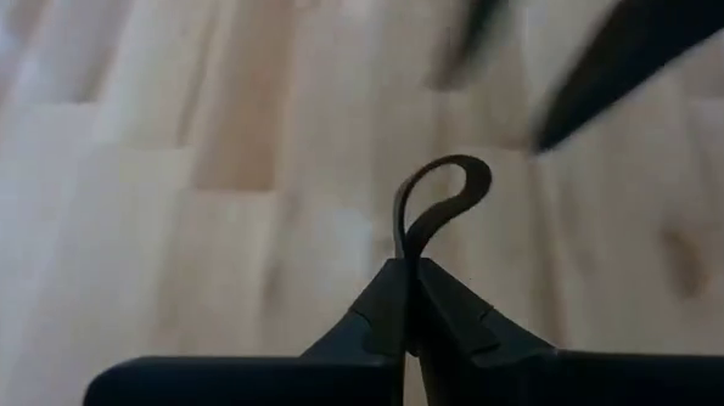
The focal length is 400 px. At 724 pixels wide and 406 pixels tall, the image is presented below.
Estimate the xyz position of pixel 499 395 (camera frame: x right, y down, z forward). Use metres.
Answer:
(0.017, 0.024, 0.048)

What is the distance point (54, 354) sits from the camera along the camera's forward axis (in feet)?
0.507

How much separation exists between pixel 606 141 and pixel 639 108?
33 mm

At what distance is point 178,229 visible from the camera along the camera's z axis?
0.176 m

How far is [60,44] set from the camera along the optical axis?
0.210 meters

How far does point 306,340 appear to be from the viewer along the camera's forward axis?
16.0 cm

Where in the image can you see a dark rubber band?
[436,197]

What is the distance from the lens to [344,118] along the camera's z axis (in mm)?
201

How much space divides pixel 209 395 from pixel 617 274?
19.4 cm

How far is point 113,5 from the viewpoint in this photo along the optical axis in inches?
8.72

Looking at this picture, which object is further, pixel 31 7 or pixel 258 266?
pixel 31 7

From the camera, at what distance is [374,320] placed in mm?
68

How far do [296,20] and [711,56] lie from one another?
0.248m

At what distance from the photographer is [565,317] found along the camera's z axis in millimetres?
168

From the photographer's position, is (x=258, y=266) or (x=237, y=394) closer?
(x=237, y=394)

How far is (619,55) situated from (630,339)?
12.7cm

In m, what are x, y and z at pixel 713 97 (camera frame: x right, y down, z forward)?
(0.202, -0.060, 0.218)
